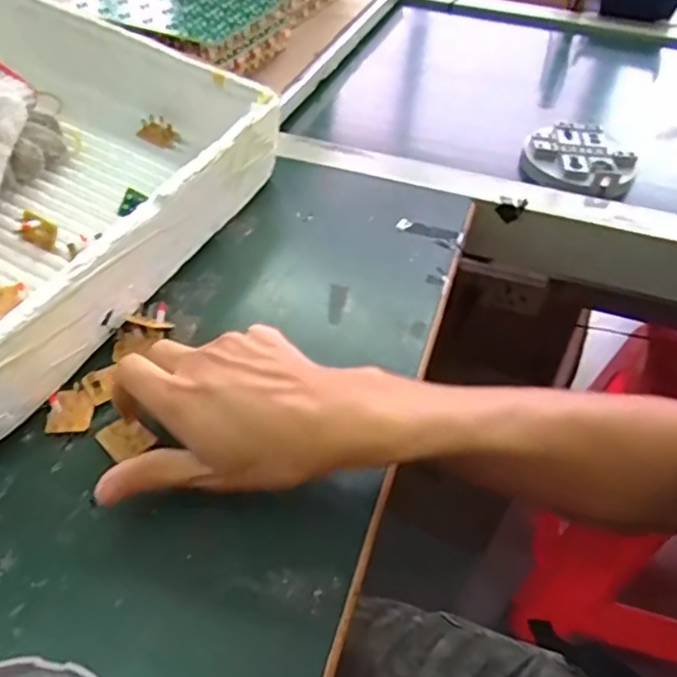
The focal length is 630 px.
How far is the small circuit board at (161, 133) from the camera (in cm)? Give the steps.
Edges: (141, 123), (181, 141)
Real size: about 3.7 cm
Size in the image = sqrt((181 - 141)^2 + (141 - 123)^2) = 44 px
Depth = focal length * real size / size in the image = 630 * 3.7 / 44 = 53.0 cm
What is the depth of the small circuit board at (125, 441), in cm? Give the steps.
Edges: (106, 452), (145, 427)
Real size: about 2.7 cm
Size in the image = sqrt((145 - 106)^2 + (452 - 427)^2) = 46 px
Depth = focal length * real size / size in the image = 630 * 2.7 / 46 = 37.0 cm
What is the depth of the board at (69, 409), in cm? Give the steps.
Edges: (48, 412), (94, 412)
Real size: about 2.7 cm
Size in the image = 94 - 48 = 46 px
Depth = focal length * real size / size in the image = 630 * 2.7 / 46 = 37.0 cm
